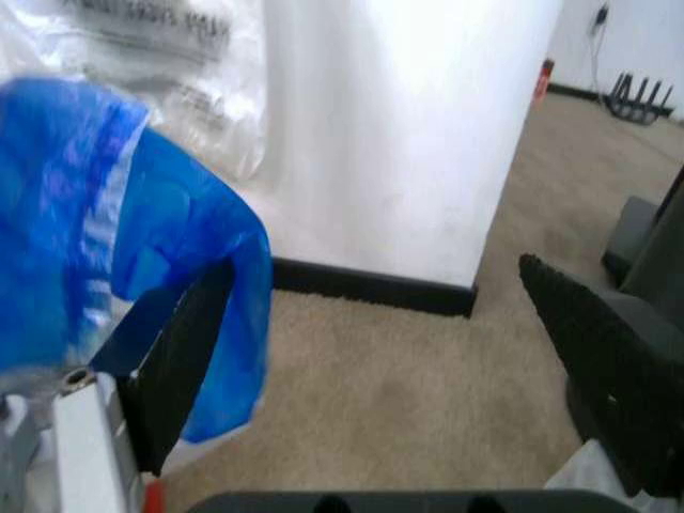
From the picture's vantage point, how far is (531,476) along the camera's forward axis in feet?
1.499

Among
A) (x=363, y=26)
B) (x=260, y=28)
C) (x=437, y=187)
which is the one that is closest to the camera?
(x=260, y=28)

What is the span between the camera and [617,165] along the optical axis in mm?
1540

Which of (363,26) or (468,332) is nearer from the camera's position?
(363,26)

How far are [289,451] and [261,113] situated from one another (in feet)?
1.006

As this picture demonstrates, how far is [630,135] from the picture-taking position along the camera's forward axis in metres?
2.009

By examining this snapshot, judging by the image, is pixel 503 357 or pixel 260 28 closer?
pixel 260 28

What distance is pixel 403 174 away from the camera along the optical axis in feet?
1.760

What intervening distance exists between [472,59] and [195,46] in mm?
359

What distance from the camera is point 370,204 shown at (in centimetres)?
55.7

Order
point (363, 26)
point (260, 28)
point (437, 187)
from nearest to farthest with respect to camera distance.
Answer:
point (260, 28) → point (363, 26) → point (437, 187)

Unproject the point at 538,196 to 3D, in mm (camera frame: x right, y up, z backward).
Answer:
(663, 161, -1137)

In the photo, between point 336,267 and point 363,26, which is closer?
point 363,26

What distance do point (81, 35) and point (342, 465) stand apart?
50.6 cm

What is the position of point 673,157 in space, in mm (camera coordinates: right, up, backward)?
(1782, 411, -1811)

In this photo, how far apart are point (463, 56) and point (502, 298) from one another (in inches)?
15.93

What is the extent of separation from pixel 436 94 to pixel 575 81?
2.656 meters

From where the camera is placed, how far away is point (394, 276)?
616 mm

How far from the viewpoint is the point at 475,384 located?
551 mm

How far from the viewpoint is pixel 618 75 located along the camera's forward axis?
245.0cm

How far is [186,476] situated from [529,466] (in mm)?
442

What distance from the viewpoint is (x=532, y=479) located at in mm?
454

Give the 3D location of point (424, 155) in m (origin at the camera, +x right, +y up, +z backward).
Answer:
(0.132, 0.120, -0.524)
